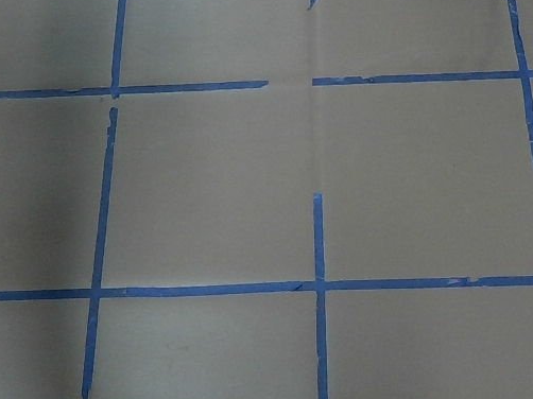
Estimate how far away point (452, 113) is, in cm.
86.2
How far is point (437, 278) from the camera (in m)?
0.78
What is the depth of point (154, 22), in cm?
93.2
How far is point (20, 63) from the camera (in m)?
0.92
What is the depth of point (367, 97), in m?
0.87
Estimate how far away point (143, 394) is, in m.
0.75
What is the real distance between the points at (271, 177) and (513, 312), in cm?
29.3
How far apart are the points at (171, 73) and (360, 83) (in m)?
0.23
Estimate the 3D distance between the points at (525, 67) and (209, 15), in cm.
38.9
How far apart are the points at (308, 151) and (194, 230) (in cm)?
15.5
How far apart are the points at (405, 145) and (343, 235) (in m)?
0.12
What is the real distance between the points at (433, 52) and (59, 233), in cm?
47.9
